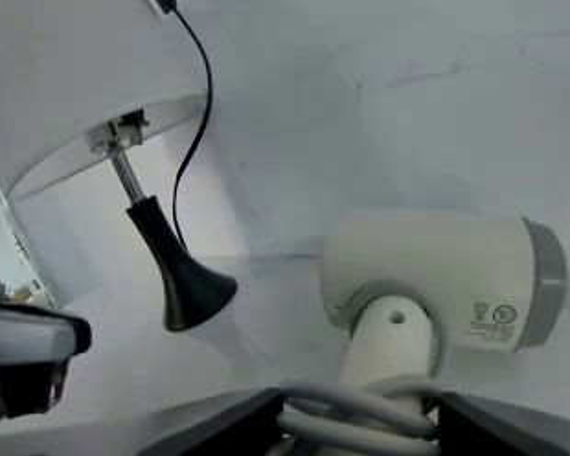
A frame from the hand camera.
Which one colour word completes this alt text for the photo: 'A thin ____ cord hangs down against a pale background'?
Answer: Black
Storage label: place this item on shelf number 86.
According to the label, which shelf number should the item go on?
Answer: The item should go on shelf number 86.
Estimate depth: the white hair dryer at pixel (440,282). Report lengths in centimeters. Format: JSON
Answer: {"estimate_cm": 9.4}
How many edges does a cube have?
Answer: A cube has 12 edges.
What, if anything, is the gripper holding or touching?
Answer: The gripper appears to be holding the cord-wrapped handle of a white hair dryer.
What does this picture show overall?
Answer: A white hair dryer with a cord wrapped around its handle is in front of the gripper, near a lamp with a black flared base and a white shade.
